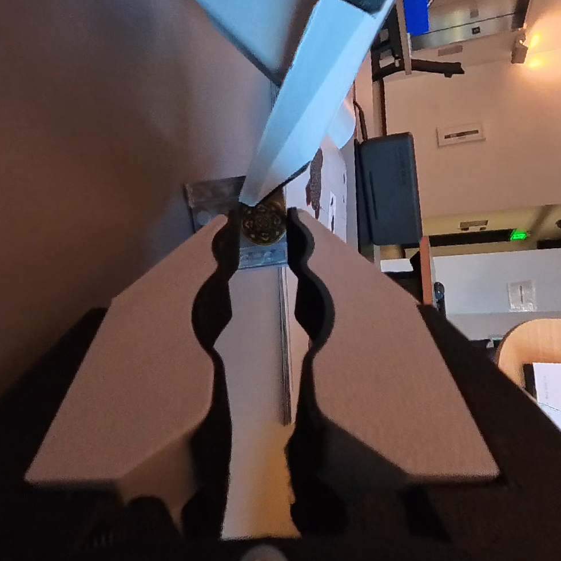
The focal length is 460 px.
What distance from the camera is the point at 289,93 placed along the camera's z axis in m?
0.124

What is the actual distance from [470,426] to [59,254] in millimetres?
88

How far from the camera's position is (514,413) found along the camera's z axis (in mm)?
75

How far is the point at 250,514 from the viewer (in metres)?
0.190

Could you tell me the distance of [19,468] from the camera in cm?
6.6

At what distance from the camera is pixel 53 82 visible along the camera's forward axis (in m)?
0.100

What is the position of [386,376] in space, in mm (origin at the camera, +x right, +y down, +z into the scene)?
(18, 16, 81)

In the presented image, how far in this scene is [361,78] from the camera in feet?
1.917

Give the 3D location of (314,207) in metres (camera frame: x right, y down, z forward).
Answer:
(0.022, -0.050, 0.300)

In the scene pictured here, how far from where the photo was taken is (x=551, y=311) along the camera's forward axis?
13.851 ft

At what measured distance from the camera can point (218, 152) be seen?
17.8 cm

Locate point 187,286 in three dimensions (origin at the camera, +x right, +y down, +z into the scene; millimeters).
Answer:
(-20, 1, 100)

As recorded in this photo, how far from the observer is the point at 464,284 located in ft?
14.663
